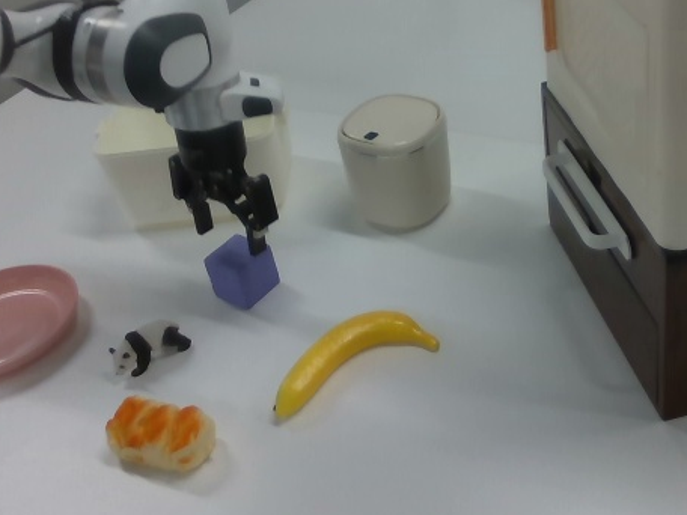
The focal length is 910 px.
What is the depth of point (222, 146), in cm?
100.3
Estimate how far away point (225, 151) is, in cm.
100.7
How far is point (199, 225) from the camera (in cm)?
111.1
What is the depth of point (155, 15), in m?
0.874
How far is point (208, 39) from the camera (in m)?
0.939
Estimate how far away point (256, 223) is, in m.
1.029
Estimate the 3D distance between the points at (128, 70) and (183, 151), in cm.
17.6
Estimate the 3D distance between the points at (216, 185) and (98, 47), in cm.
23.1
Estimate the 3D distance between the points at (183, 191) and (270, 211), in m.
0.133
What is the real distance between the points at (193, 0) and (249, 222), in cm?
26.2
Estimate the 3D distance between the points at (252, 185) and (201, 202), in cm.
12.7
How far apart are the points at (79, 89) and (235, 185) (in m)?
0.209
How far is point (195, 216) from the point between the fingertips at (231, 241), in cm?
5.4
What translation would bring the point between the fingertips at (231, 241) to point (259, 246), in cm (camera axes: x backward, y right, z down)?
4.1, 4.1, 0.2
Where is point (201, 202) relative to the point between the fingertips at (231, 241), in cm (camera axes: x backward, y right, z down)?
-0.6, -3.8, -4.7
